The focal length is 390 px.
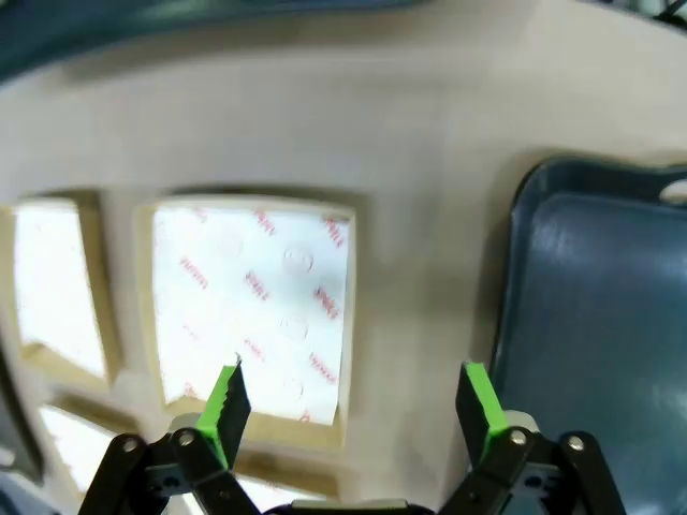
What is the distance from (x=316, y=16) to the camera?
192 millimetres

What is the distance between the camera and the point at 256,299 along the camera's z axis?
9.42 inches

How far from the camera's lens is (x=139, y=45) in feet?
0.692

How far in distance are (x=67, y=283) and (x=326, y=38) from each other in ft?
0.893

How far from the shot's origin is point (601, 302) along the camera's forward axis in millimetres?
198

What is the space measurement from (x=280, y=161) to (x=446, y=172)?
0.304 ft

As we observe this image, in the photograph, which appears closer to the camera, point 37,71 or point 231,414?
point 231,414

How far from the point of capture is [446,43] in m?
0.184

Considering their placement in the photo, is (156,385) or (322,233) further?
(156,385)

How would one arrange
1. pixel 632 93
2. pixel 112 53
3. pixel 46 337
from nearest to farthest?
pixel 632 93 → pixel 112 53 → pixel 46 337

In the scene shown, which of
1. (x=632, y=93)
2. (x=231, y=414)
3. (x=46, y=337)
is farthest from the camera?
(x=46, y=337)

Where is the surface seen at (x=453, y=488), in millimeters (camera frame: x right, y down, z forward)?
(82, 167, 253)

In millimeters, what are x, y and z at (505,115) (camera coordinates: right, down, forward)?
(87, -82, 189)

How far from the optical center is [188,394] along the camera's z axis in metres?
0.269

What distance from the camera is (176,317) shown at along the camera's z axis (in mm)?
254

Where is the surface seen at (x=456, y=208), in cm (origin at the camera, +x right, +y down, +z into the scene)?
(6.1, -3.2, 20.6)

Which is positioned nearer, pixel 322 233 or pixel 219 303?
pixel 322 233

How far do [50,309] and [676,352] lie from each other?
0.500 meters

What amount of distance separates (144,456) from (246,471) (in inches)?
8.85

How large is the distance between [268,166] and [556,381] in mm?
220

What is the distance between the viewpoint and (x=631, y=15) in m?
0.154

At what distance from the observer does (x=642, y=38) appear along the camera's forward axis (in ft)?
0.516

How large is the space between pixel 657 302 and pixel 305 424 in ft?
0.824
